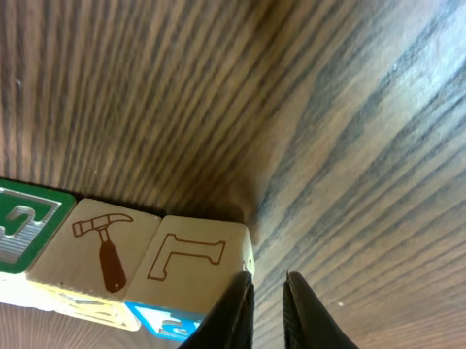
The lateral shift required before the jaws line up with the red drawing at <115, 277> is 46 mm left.
